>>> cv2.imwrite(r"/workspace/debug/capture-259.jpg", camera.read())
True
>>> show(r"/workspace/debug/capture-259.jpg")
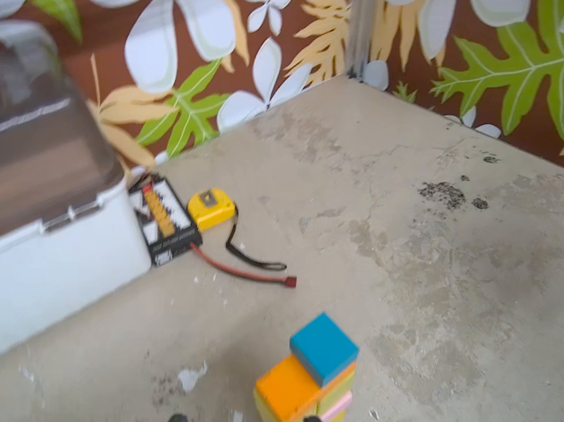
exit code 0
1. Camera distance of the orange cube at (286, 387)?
21 cm
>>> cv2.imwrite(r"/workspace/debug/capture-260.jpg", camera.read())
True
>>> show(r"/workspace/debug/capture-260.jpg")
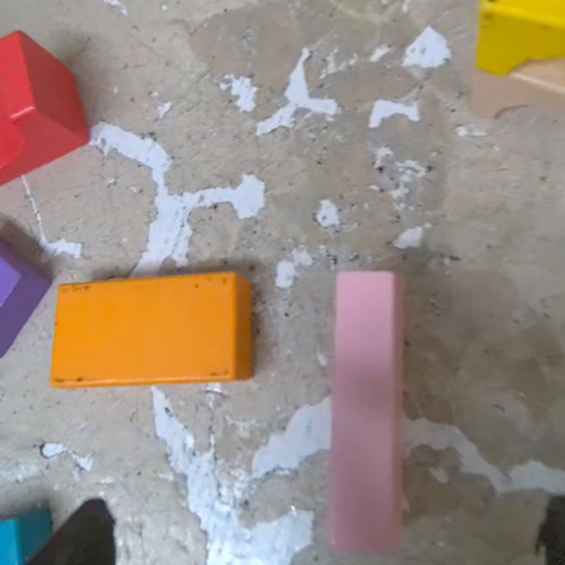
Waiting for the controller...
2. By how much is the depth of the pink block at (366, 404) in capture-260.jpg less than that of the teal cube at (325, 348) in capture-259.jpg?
6 cm
